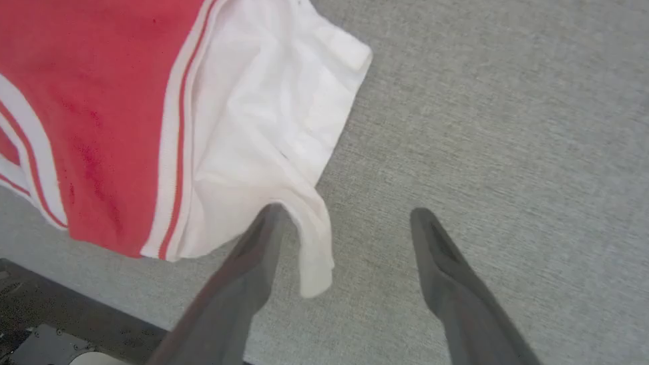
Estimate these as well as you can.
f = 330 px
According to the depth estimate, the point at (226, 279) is 78 millimeters from the camera.
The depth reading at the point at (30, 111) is 159 millimeters.
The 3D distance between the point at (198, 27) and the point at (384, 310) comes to 145 millimeters.
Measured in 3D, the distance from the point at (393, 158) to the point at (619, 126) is 95 millimeters.
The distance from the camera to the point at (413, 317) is 145 millimeters.
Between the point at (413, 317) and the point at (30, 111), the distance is 207 millimeters.
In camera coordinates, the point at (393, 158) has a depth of 139 millimeters.
